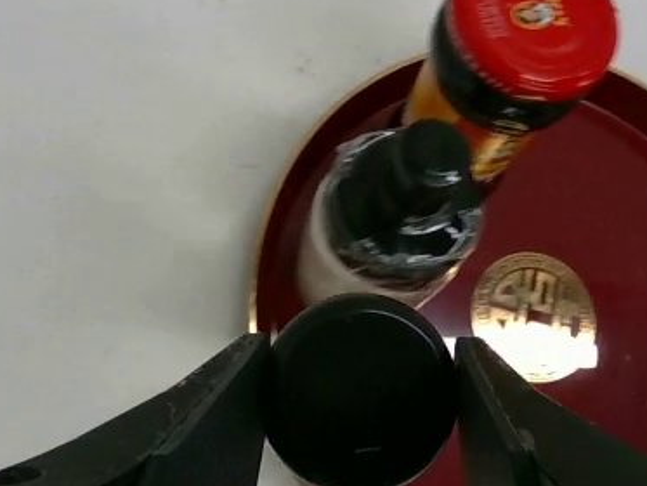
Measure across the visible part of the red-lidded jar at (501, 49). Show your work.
True size ≈ 5.9 cm
Edge pixels: (444, 3), (571, 105)
Apparent size = √((571 - 444)² + (105 - 3)²) = 163 px
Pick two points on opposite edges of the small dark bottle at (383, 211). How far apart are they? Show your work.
True size ≈ 6.5 cm
Edge pixels: (310, 210), (480, 213)
Apparent size = √((480 - 310)² + (213 - 210)²) = 170 px
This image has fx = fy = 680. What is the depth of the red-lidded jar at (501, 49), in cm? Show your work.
Distance from the camera = focal length · true size / apparent size = 680 · 5.9 / 163 = 24.6 cm
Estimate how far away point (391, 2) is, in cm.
39.7
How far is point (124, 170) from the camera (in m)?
0.337
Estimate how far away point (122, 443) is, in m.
0.086
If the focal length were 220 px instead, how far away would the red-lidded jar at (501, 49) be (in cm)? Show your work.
Distance from the camera = focal length · true size / apparent size = 220 · 5.9 / 163 = 8.0 cm
